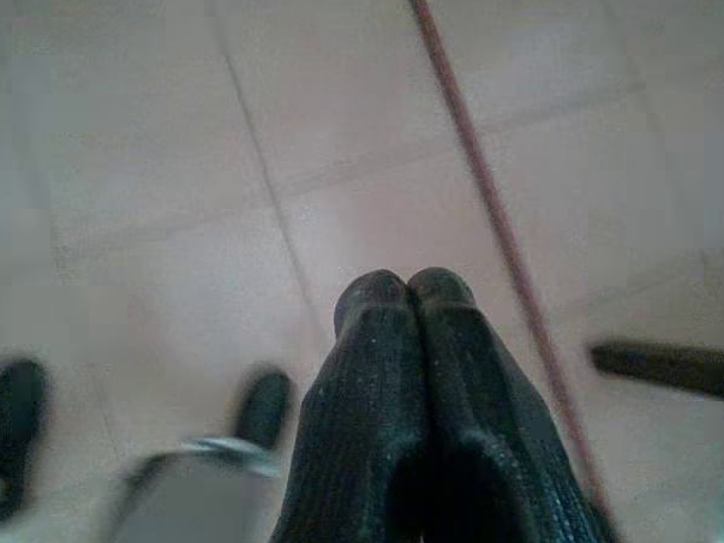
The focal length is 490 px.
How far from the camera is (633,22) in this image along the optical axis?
32.42 inches

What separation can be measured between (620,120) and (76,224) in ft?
2.823

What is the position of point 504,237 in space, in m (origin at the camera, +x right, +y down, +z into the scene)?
(0.213, -0.052, 0.718)

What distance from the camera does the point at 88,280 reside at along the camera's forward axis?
0.635 meters

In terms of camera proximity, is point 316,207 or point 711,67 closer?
point 316,207

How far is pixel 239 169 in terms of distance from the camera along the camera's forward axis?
0.677m

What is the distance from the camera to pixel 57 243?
0.634 meters

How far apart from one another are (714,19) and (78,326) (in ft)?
3.752

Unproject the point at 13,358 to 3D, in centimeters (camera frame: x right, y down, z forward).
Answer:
(-44.9, 11.2, 61.1)

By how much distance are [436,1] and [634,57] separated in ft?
1.196

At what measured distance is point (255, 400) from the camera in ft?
1.775

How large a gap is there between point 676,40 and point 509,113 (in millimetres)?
364

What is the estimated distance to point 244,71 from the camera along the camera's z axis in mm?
692

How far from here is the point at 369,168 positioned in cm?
70.0

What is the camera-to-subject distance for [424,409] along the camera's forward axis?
0.063m

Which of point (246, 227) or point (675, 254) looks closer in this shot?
point (246, 227)

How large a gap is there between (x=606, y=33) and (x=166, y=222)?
2.587 feet

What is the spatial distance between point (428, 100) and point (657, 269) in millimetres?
470

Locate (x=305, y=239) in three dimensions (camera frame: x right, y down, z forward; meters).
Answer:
(-0.081, -0.046, 0.679)

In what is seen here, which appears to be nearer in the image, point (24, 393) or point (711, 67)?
point (24, 393)

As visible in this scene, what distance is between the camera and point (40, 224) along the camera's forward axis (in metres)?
0.634
